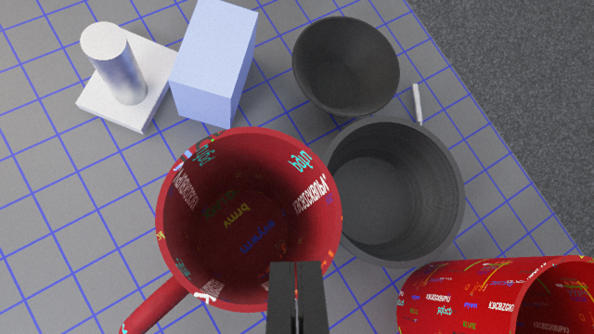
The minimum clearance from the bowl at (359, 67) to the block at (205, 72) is 28 mm.
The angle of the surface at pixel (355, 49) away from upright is 33 degrees.
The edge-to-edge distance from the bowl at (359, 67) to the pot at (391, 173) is 5 mm.
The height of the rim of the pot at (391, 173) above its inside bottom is 43 mm.
